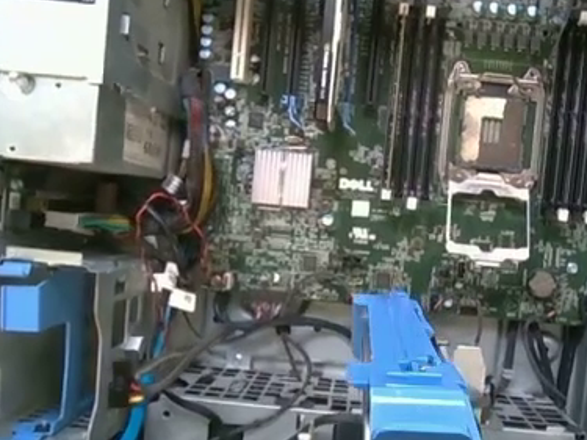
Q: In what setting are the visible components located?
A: The components are inside an open desktop computer or workstation case.
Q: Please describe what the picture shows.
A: The picture shows the interior of an opened Dell computer, with a circuit board, a processor socket area, memory slots, a heatsink, cables and plastic brackets.
Q: Of point column 157, row 376 and point column 24, row 118, which has the smaller depth?
A: Point column 24, row 118.
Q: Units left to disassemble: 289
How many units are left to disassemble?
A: There are 289 units left to disassemble.
Q: If you stretched a string from point column 64, row 432 straight to point column 24, row 118, how long would it be?
A: 19.6cm.
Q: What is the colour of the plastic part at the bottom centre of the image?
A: Bright blue
Q: What is the distance between point column 392, row 348 and the motherboard at column 464, row 140, measured point to point?
A: 35.0cm.
